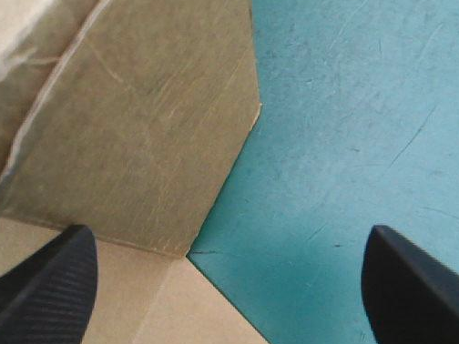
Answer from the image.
fingertips to the box @ 96,105 ... 5 centimeters
